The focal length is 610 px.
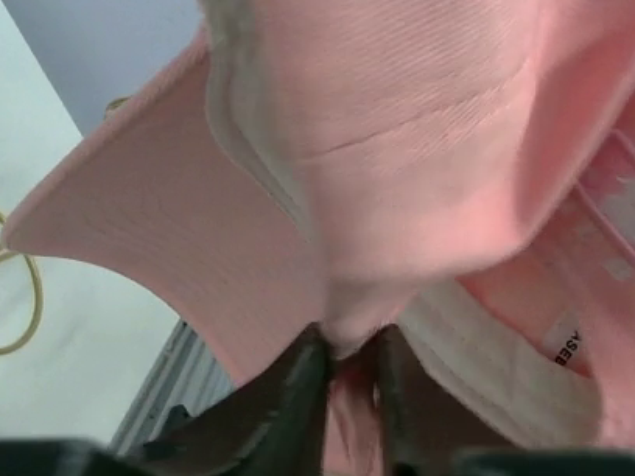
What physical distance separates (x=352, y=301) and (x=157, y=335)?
671mm

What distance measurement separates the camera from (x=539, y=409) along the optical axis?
0.154 metres

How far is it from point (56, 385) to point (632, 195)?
52.9 centimetres

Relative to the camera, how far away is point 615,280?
147 mm

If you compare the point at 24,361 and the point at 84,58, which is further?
the point at 84,58

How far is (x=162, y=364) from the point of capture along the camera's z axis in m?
0.737

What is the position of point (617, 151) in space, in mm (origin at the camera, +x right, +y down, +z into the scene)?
(72, -21, 142)

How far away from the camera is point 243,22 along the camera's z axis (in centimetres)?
9.8

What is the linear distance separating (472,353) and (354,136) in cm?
8.5

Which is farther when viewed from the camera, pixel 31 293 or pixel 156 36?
pixel 156 36

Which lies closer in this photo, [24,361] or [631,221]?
[631,221]

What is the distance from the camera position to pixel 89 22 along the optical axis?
0.783m

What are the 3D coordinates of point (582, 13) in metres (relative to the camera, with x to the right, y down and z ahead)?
(0.056, -0.047, 0.125)

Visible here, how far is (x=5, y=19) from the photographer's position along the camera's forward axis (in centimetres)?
71.3

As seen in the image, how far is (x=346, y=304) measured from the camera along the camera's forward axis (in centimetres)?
12.1

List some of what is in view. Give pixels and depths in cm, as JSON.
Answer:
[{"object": "pink cap", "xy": [505, 115], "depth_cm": 11.1}]

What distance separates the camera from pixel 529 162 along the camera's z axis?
125 millimetres

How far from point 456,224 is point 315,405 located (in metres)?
0.043
